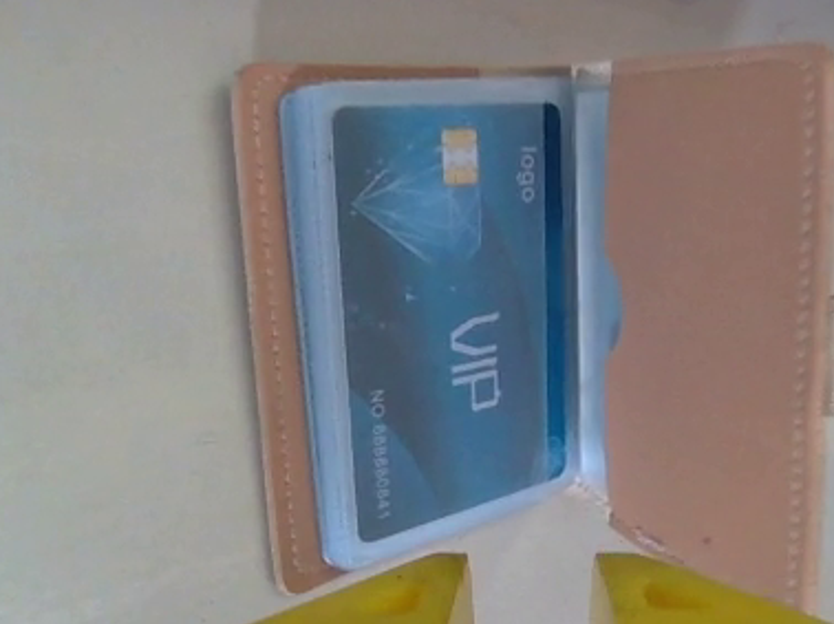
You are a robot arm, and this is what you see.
how far is the blue card located at (x=451, y=197) in front of gripper along the direction its pointing
Answer in millimeters. Answer in a sentence. -> The gripper's remaining advance to be level with the blue card located at (x=451, y=197) is 93 mm.
Say whether the wallet located at (x=715, y=226) is less than 50 mm from the pincer tips. Write 1 for yes and 0 for no. -> 0
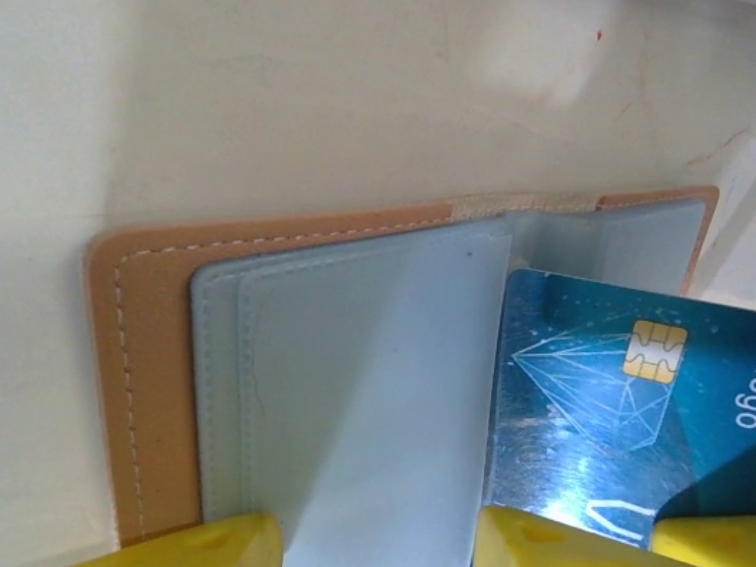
how far is the blue card located at (x=649, y=405) in front of gripper along the direction its pointing
Answer in millimeters. Answer in a sentence. -> The gripper's remaining advance to be level with the blue card located at (x=649, y=405) is 19 mm.
Say whether the tan folding card holder located at (x=143, y=265) is less than 100 mm from the pincer tips. Write 1 for yes and 0 for no. -> 1
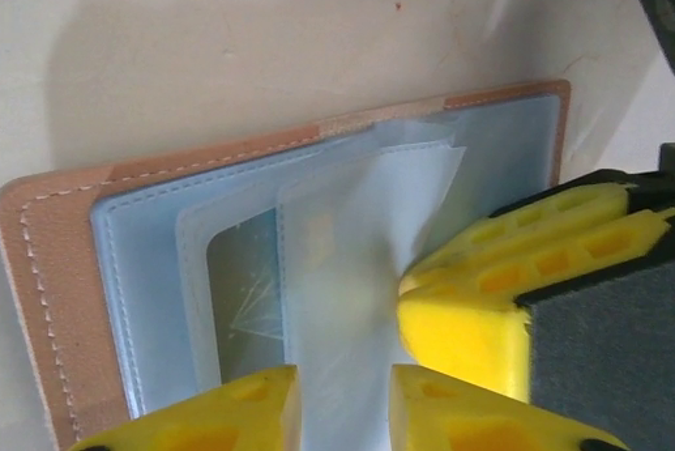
Say whether the tan folding card holder located at (x=41, y=212) is less than 100 mm from the pincer tips. Write 1 for yes and 0 for no. -> 1
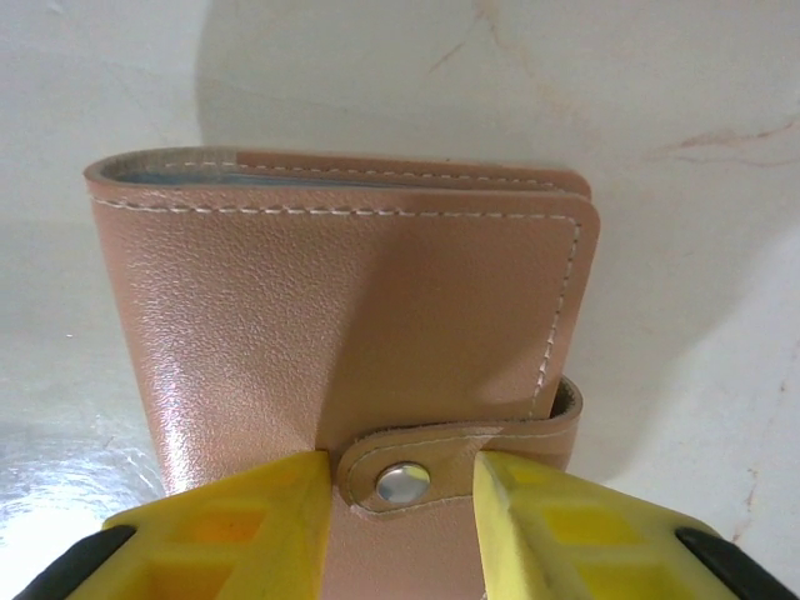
Say whether the tan card holder located at (x=373, y=311) is less than 20 mm from the pincer tips. Write 1 for yes and 0 for no. -> 0
